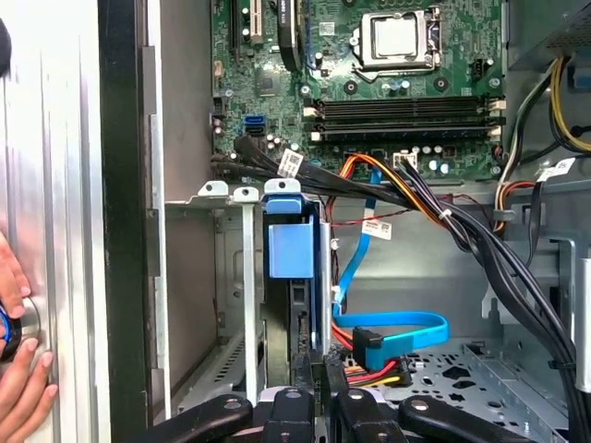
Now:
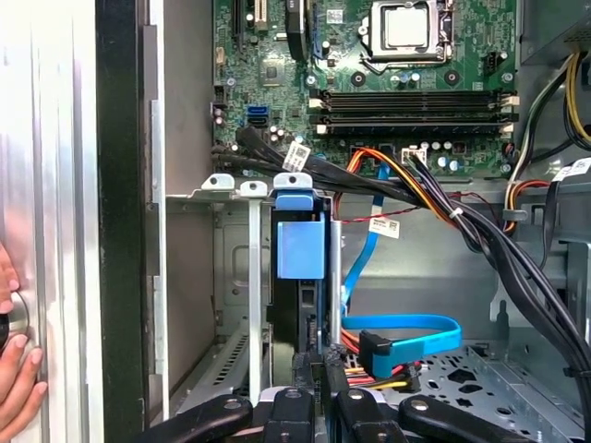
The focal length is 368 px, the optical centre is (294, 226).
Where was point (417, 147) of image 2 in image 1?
[408, 151]
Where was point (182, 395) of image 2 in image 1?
[185, 393]
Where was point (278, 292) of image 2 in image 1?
[270, 291]
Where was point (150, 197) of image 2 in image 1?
[150, 204]
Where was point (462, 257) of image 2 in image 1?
[455, 257]
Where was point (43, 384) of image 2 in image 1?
[54, 386]
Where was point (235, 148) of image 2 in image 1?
[233, 156]
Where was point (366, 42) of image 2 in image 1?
[357, 53]
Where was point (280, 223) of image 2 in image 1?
[271, 226]
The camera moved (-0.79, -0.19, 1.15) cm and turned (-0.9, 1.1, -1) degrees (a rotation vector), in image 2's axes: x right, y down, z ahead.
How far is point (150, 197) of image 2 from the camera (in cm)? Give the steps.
Match in image 1: (150, 204)
Lens distortion: small
With the camera's turn undone = (150, 204) rotated by (0.9, -1.1, 1) degrees = (142, 195)
Parallax in x = 142 − 150 = -8 px, too small to triangulate
Depth ≈ 15.8 cm
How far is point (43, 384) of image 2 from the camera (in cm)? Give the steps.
Match in image 1: (54, 386)
Lens distortion: small
With the camera's turn undone = (54, 386) rotated by (0.9, -1.1, 1) degrees = (43, 377)
Parallax in y = 377 − 384 = -7 px, too small to triangulate
Depth ≈ 34.7 cm
